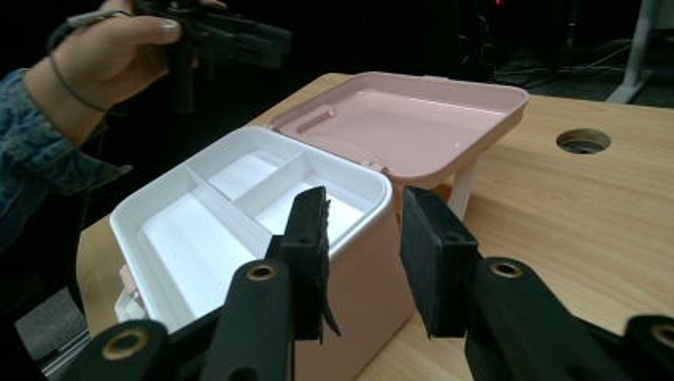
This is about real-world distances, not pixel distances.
Measured point to point, the spot at (649, 65) and the spot at (455, 286) are two hundred seven centimetres apart.
A string stretched from the spot at (542, 105) to the spot at (582, 140) would measure eight centimetres.
Measured from the camera, the spot at (649, 65) is one hundred fifty-two centimetres away.
The Euclidean distance from the spot at (154, 18) to the spot at (522, 254) measures thirty-eight centimetres.
The camera is separated from the spot at (476, 226) by thirty-four centimetres.
The spot at (582, 140) sits thirty-nine centimetres from the camera.
